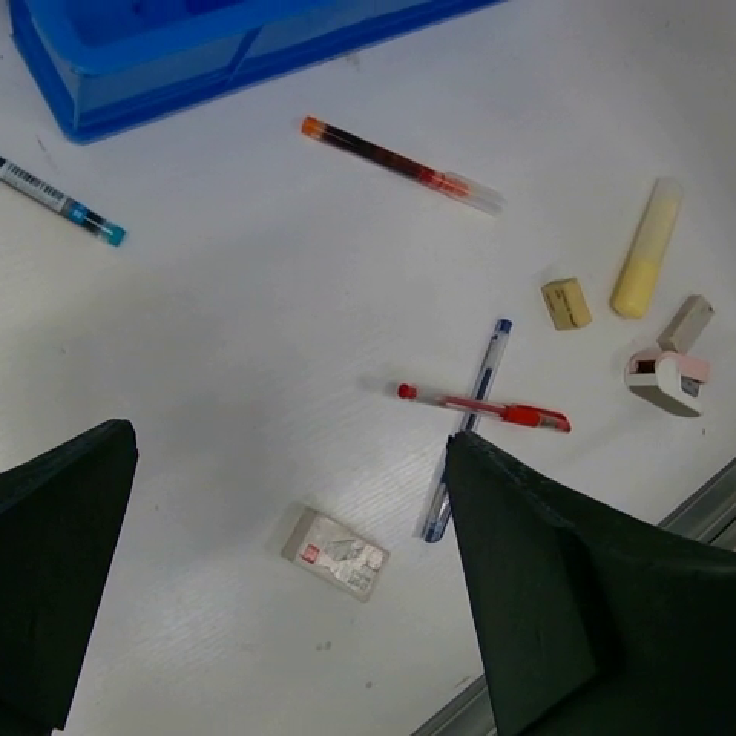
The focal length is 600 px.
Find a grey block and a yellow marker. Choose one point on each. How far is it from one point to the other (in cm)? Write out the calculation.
Grey block: pixel (686, 322), depth ≈ 45.2 cm
Yellow marker: pixel (647, 249), depth ≈ 43.9 cm
Gap across the image ≈ 6.4 cm
Depth gap = 45.2 − 43.9 = 1.3 cm
Straight-line distance = √(gap across the image² + depth gap²) = √(6.4² + 1.3²) = 6.5 cm
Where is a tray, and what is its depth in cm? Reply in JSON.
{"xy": [128, 69], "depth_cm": 22.0}
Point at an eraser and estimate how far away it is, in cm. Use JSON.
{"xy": [335, 551], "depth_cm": 32.6}
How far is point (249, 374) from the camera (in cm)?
32.2
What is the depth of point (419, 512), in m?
0.365
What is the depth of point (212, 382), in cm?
31.4
